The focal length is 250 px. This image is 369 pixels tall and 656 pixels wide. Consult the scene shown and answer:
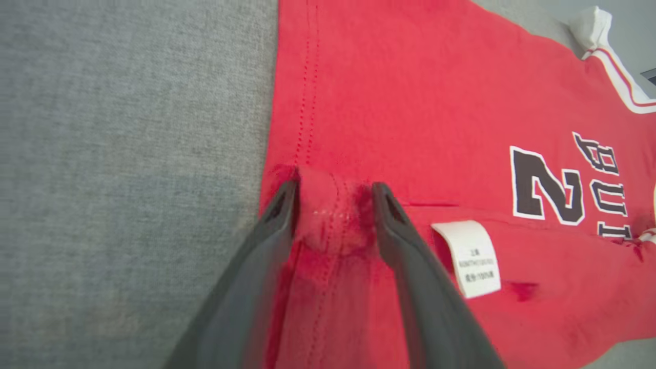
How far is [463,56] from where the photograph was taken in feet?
0.471

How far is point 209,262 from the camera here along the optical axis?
8.8cm

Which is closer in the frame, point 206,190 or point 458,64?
point 206,190

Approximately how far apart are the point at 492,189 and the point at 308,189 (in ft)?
0.357

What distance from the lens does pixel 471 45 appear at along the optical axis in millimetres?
148

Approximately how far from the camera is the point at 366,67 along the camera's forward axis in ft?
0.385

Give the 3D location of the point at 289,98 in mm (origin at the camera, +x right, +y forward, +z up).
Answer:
(-15, 102, 32)

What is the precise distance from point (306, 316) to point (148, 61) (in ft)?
0.363

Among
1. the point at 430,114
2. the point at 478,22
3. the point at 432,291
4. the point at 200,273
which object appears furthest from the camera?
the point at 478,22

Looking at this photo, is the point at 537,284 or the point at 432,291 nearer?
the point at 432,291

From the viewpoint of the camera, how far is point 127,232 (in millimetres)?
81

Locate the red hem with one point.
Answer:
(330, 216)

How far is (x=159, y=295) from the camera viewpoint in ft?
0.268

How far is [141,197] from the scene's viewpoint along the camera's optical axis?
3.27 inches

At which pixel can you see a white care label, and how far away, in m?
(473, 259), 0.096 m

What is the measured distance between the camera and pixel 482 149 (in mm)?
138

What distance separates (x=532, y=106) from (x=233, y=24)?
18.7cm

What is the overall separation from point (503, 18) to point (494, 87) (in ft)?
0.199

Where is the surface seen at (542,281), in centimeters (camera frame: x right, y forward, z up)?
(11.7, 12.9, -5.7)
